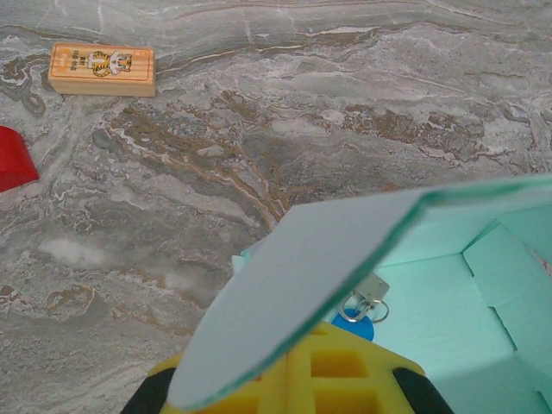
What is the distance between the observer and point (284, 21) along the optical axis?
0.905ft

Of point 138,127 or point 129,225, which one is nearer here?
point 129,225

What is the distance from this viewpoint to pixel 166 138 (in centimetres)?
21.6

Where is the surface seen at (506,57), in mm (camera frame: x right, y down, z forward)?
(213, -141, 315)

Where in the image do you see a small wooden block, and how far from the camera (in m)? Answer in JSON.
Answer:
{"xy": [102, 69], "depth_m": 0.209}

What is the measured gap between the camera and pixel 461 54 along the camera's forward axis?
30.4cm

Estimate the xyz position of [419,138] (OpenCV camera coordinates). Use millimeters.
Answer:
(106, -53, 256)

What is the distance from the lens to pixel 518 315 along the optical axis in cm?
18.5

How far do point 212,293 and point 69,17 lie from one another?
0.220 meters

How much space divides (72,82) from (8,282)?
12.0 cm

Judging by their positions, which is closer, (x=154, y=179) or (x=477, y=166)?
(x=154, y=179)

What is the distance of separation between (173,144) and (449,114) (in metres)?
0.216

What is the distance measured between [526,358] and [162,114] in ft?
0.856

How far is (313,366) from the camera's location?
7.1cm

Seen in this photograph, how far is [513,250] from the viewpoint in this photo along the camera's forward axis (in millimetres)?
179

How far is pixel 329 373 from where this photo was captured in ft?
0.237

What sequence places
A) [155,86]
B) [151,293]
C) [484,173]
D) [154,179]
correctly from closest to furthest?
[151,293], [154,179], [155,86], [484,173]

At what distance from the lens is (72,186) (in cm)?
19.3
